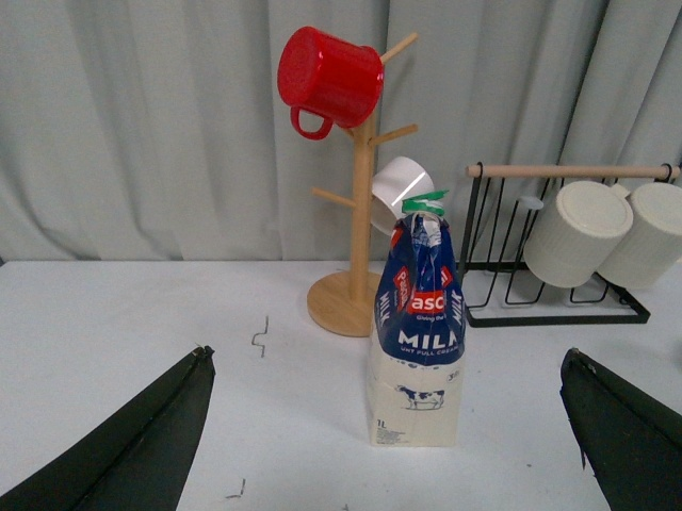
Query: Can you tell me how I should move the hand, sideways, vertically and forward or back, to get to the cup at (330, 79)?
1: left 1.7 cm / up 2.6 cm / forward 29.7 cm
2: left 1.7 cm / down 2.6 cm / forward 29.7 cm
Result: 1
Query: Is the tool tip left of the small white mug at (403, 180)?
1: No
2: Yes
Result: 2
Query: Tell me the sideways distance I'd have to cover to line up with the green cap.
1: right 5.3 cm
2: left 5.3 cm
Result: 1
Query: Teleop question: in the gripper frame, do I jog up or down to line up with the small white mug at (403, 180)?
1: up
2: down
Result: 2
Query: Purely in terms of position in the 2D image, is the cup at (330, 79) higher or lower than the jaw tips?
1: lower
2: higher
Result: 2
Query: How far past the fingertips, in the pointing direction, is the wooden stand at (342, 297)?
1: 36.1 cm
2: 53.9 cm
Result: 1
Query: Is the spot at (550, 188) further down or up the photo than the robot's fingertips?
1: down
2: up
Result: 2
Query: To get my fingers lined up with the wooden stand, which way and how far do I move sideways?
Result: Left 0.6 cm.
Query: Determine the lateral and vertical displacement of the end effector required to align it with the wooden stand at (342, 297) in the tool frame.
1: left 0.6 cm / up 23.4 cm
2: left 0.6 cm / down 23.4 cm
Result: 2
